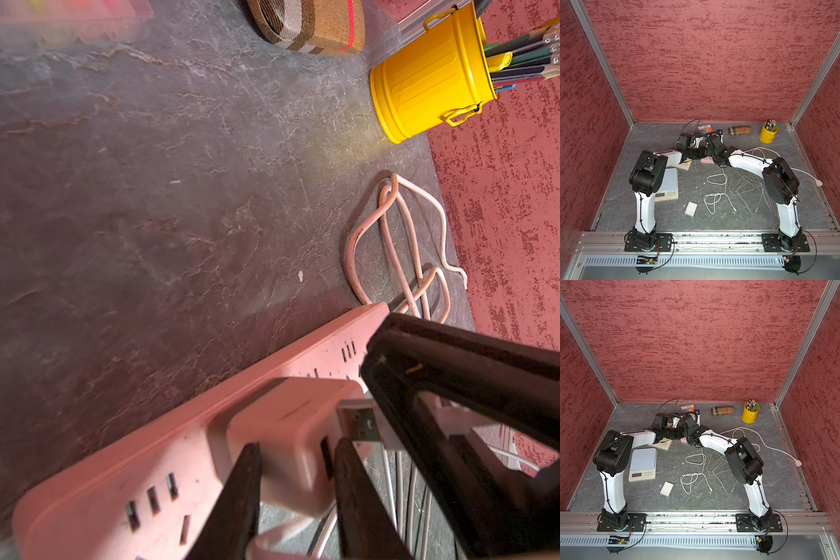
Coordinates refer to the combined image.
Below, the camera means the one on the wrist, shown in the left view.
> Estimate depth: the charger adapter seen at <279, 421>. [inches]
4in
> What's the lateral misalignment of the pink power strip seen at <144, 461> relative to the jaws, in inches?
left 2in
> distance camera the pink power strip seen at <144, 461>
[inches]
4in
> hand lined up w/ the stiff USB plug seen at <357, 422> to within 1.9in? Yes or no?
yes
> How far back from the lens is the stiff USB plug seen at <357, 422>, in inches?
4in
